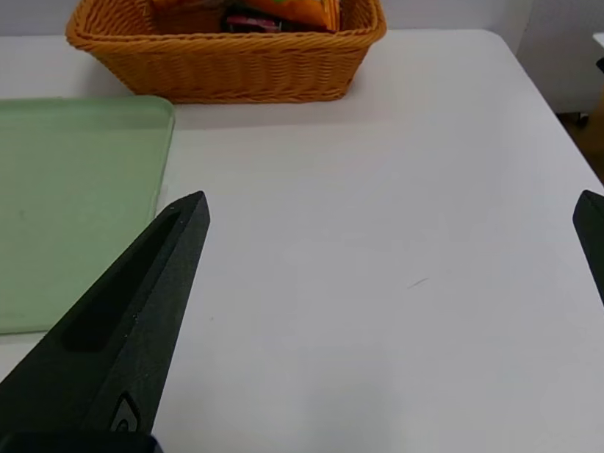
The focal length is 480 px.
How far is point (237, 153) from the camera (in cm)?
45.6
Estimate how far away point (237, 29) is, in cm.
52.3
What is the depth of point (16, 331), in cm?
31.1
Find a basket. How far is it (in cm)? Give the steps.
Location: (186, 63)
Opposite edges: (66, 31), (384, 34)
Apparent size = sqrt((384 - 66)^2 + (34 - 31)^2) = 318 px
Actual size ≈ 28.7 cm
Distance = focal length * actual size / apparent size = 480 * 28.7 / 318 = 43.3 cm
